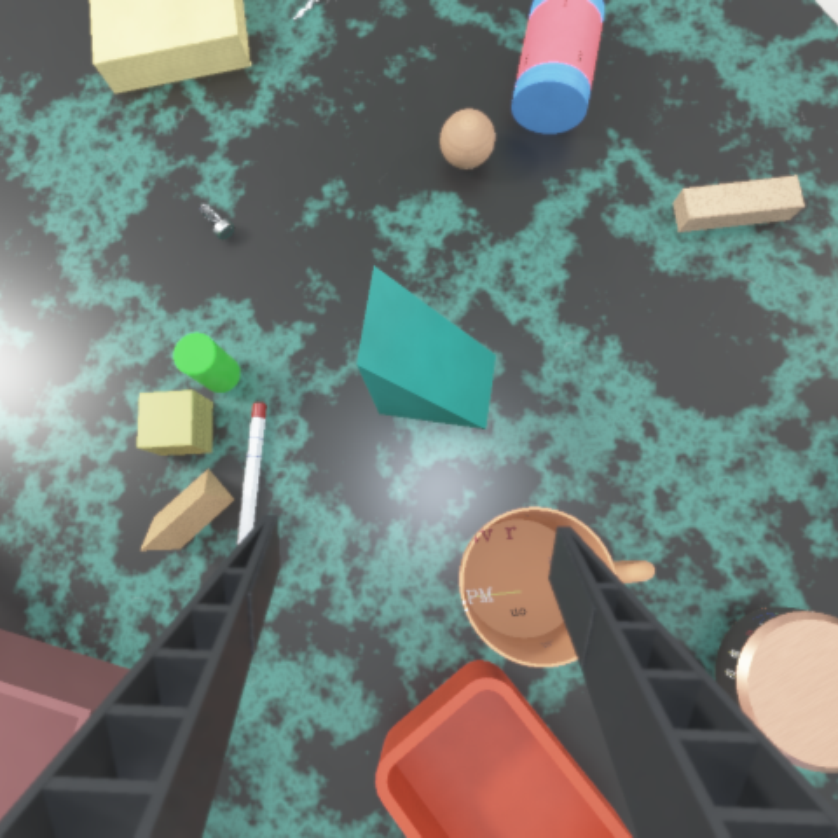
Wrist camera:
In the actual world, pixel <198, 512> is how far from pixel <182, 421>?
approx. 6.1 centimetres
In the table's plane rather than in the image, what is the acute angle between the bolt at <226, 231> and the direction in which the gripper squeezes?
approx. 45°
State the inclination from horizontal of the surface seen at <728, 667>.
approx. 89°
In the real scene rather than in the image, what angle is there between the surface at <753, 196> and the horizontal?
approx. 0°
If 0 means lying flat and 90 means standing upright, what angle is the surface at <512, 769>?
approx. 0°
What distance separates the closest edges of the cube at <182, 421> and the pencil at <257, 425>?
approx. 2.8 centimetres
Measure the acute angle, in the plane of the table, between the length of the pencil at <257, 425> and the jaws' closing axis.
approx. 88°
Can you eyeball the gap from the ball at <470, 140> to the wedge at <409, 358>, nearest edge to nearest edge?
approx. 13.4 centimetres
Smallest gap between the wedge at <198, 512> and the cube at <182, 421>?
approx. 1.1 centimetres
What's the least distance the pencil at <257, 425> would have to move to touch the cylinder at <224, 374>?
approx. 2.1 centimetres
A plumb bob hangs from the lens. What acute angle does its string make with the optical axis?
approx. 11°
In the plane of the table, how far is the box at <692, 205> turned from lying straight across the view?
approx. 5°
